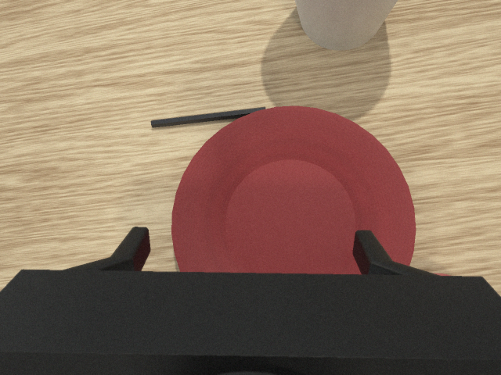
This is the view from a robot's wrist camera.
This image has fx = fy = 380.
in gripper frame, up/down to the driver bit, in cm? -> Just 2.7cm up.
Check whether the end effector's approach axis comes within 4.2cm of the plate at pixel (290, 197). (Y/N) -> Y
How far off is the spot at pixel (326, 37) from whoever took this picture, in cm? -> About 25.1cm from the camera.
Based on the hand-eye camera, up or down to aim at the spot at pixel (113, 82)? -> Move the hand up.
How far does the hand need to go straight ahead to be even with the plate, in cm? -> 8.4cm or so.
